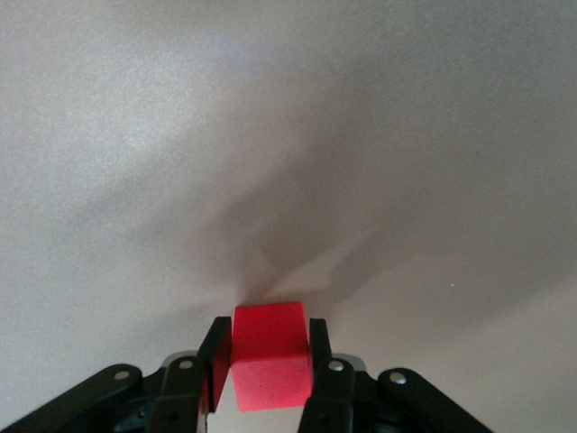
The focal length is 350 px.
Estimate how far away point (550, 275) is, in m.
0.186
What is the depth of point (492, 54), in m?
0.134
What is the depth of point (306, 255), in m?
0.171
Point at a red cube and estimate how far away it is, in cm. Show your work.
Location: (269, 356)
Edge pixels: (265, 305), (275, 408)
Size in pixels = sqrt((275 - 265)^2 + (408 - 305)^2) = 103 px
Physical size: about 4.7 cm
Depth = focal length * physical size / size in pixels = 350 * 4.7 / 103 = 16.0 cm
